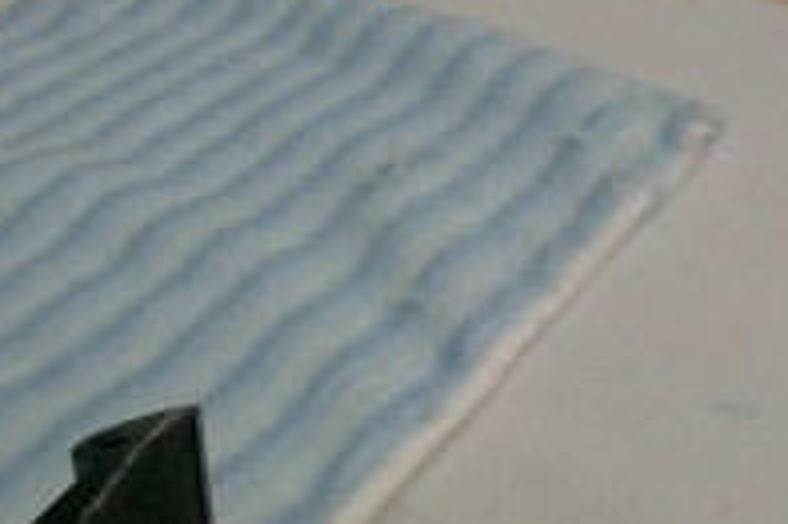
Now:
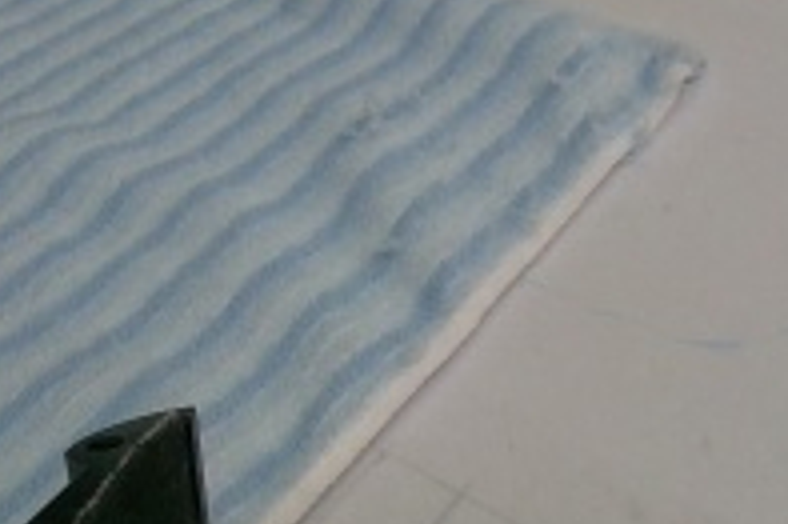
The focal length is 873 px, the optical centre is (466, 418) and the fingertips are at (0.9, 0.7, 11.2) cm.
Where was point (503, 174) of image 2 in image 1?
[524, 227]
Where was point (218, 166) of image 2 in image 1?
[240, 208]
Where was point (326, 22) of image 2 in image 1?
[349, 64]
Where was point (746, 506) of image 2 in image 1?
out of view
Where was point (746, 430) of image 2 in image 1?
[762, 497]
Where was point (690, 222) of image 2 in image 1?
[708, 283]
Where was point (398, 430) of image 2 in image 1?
[418, 486]
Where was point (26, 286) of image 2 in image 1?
[47, 324]
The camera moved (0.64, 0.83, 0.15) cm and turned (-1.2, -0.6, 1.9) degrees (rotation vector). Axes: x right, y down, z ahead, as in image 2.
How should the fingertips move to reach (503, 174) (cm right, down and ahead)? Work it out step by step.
Same point in image 1: (524, 227)
Lens distortion: small
Corrected for the turn = (524, 227) rotated by (1.2, 0.6, -1.9) degrees = (527, 206)
Disparity in y = 206 - 174 = 32 px
Pixels from centre = 206 - 418 = -212 px
Depth = (focal length * move down - pixels from centre * move ahead) / disparity = (873 * 0.83 - (-212) * 0.15) / 32 = (724.59 - (-31.8)) / 32 = 756.39 / 32 = 23.6 cm
Right of the camera = (x - centre x) * depth / focal length = (503 - 466) * 23.6 / 873 = 1.0 cm
Down from the camera = (y - centre y) * depth / focal length = (174 - 418) * 23.6 / 873 = -6.6 cm
From the fingertips = (right, down, depth) - fingertips = (1.0, -6.6, 23.6) - (0.9, 0.7, 11.2) = (0.1, -7.3, 12.4) cm
Between the fingers? no
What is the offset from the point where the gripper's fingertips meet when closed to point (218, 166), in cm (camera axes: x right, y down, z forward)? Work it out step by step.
Same point in image 1: (240, 208)
Lens distortion: small
Corrected for the turn = (240, 208) rotated by (1.2, 0.6, -1.9) degrees = (241, 197)
Disparity in y = 197 - 166 = 31 px
Pixels from centre = 197 - 418 = -221 px
Depth = (focal length * move down - pixels from centre * move ahead) / disparity = (873 * 0.83 - (-221) * 0.15) / 31 = (724.59 - (-33.15)) / 31 = 757.74 / 31 = 24.4 cm
Right of the camera = (x - centre x) * depth / focal length = (218 - 466) * 24.4 / 873 = -6.9 cm
Down from the camera = (y - centre y) * depth / focal length = (166 - 418) * 24.4 / 873 = -7.0 cm
From the fingertips = (right, down, depth) - fingertips = (-6.9, -7.0, 24.4) - (0.9, 0.7, 11.2) = (-7.8, -7.7, 13.2) cm
Between the fingers? no
